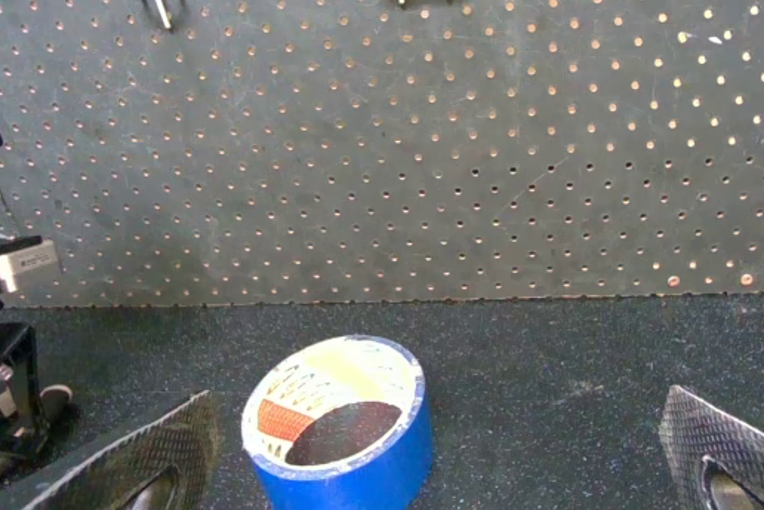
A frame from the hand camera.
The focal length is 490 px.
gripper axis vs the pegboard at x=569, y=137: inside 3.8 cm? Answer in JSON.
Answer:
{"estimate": false}
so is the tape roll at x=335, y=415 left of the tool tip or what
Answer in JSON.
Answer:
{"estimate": true}
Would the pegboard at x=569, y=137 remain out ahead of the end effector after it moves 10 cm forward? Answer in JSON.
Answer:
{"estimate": true}
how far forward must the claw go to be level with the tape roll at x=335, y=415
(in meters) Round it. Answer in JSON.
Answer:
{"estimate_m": 0.13}
